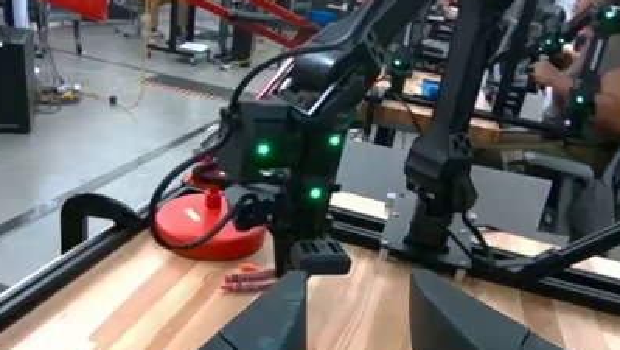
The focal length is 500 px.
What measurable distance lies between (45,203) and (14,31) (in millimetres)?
1600

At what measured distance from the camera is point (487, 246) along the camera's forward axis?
71.1 centimetres

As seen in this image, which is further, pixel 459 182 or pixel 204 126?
pixel 204 126

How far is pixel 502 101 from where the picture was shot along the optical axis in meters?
1.887

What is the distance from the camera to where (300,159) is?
0.503 metres

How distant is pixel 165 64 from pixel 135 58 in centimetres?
34.4

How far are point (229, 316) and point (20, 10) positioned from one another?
4.698 metres

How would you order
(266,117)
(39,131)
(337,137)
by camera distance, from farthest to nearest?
(39,131), (337,137), (266,117)

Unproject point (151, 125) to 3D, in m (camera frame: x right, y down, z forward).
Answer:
(-1.246, -0.387, 4.004)

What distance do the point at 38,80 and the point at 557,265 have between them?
4.463 metres

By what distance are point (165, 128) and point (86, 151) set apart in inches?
30.38

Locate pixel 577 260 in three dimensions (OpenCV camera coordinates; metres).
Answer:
(0.353, 0.113, 0.652)

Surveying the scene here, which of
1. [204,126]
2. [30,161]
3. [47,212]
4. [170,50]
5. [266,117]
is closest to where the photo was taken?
[266,117]

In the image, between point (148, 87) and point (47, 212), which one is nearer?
point (47, 212)

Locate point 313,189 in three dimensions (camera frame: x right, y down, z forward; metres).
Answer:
(0.003, 0.015, 0.519)

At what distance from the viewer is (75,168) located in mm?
3024

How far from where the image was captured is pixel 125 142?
11.757ft

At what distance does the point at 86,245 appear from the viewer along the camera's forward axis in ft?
1.925

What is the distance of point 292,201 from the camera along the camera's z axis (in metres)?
0.523

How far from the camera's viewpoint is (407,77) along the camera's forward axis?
1.941m

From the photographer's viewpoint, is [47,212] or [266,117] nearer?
[266,117]

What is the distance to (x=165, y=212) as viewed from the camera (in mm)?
675

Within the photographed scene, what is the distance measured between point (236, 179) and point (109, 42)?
655.6 centimetres
